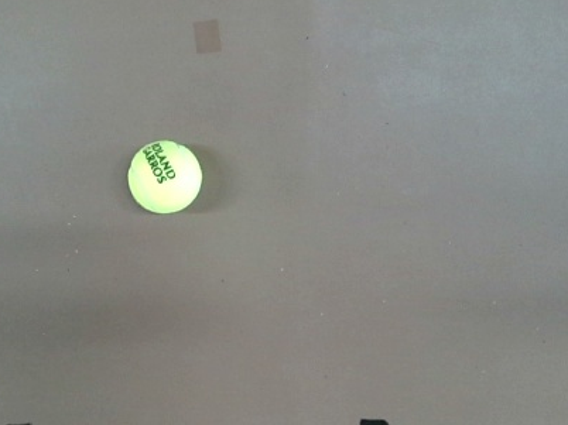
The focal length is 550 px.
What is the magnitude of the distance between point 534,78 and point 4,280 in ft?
1.861

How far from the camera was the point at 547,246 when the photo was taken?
22.54 inches

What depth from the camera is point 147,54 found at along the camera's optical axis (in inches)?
20.61

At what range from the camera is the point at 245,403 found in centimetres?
58.1

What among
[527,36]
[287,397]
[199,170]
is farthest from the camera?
[287,397]

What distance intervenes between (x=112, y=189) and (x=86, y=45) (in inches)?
5.58

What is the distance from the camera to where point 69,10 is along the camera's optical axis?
1.683ft

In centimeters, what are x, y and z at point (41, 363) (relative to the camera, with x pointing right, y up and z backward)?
(-26.1, -16.3, -56.3)

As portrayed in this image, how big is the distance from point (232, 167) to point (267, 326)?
0.557ft

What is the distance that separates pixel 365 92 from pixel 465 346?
0.925 feet

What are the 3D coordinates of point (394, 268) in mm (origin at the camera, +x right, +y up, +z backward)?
(111, -58, -568)

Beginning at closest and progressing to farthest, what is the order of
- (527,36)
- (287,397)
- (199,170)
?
(199,170)
(527,36)
(287,397)

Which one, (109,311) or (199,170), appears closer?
(199,170)

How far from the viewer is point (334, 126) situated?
21.40 inches

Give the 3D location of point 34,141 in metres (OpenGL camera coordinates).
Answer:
(-0.250, 0.071, -0.530)

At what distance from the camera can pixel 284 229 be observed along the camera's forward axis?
0.556 m

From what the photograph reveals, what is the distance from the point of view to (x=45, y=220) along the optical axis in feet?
1.777

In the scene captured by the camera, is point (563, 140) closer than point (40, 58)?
No

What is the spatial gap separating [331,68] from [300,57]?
0.032 m

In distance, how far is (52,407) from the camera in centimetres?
57.1

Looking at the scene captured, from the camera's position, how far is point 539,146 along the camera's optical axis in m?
0.557

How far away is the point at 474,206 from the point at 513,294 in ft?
0.333
